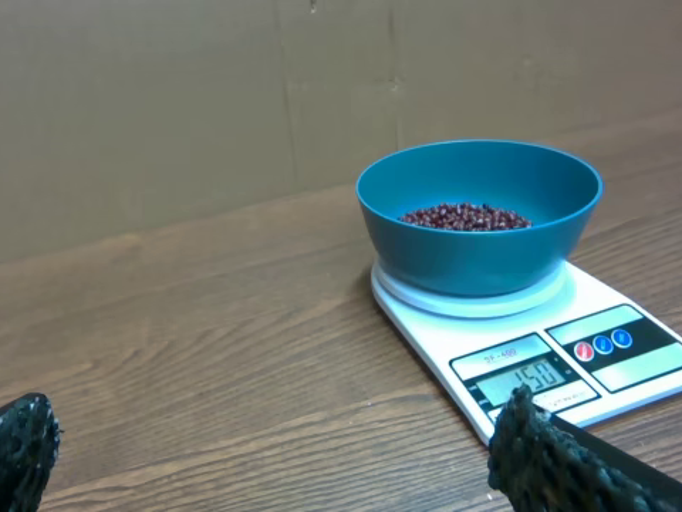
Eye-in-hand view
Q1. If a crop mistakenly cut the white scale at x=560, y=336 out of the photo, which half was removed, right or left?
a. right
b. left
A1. a.

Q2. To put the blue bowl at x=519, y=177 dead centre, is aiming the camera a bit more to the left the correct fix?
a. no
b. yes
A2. a.

